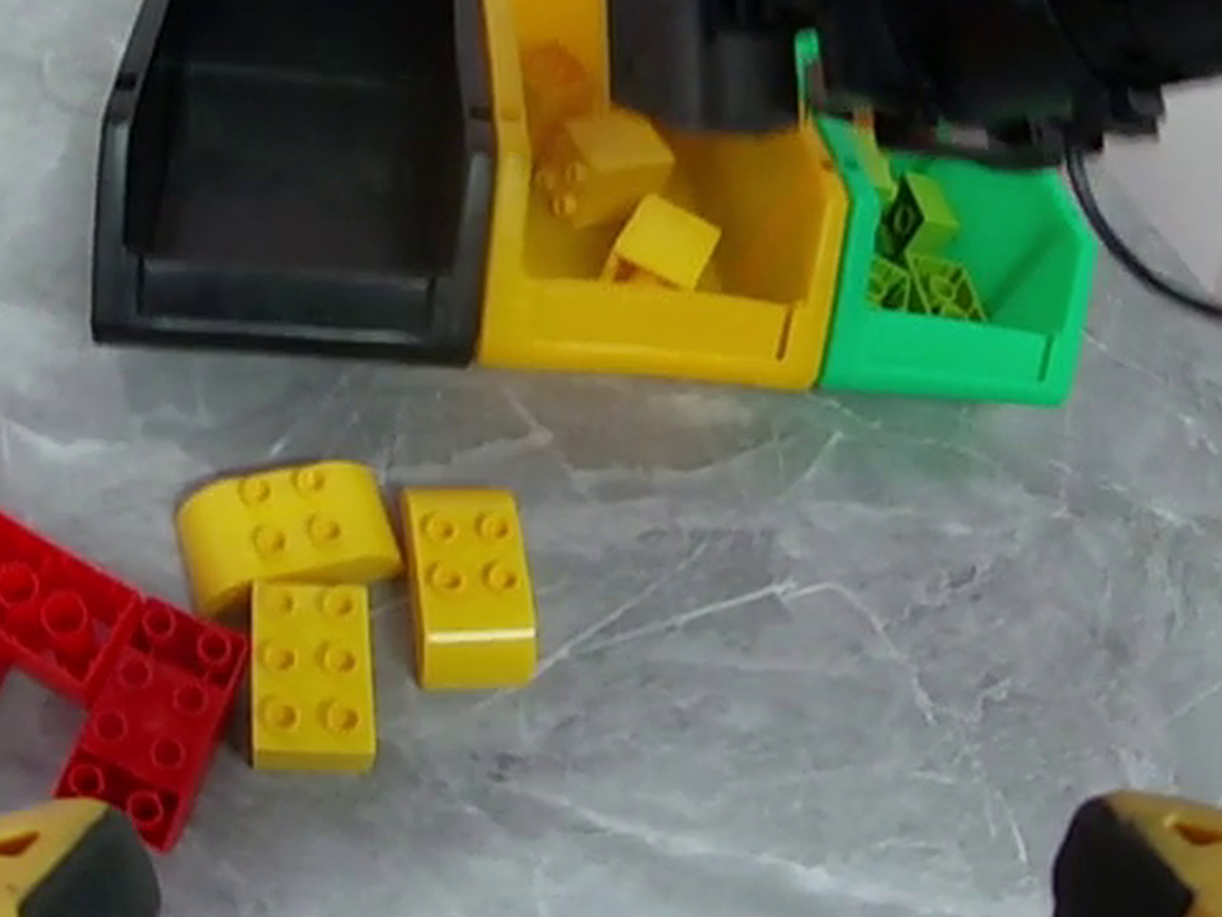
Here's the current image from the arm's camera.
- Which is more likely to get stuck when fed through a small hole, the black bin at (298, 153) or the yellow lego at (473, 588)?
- the black bin
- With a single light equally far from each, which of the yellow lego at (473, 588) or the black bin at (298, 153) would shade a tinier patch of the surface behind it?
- the yellow lego
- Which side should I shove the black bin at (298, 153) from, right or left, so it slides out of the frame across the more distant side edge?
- left
